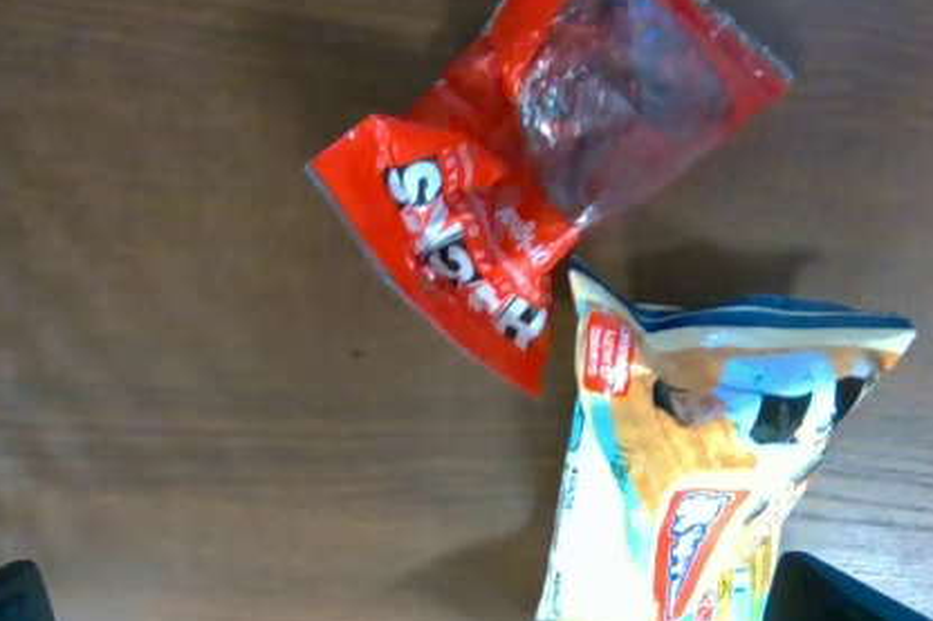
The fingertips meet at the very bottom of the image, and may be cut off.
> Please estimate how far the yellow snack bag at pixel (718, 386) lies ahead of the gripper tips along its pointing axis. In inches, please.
5.7 inches
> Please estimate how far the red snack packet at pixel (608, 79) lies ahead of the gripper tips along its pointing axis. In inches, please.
7.5 inches
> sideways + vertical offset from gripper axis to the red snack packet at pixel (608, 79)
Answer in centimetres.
6.6 centimetres to the right, 4.3 centimetres up
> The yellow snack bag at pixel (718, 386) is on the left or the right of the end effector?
right
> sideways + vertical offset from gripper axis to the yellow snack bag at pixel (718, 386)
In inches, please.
4.1 inches to the right, 2.0 inches down
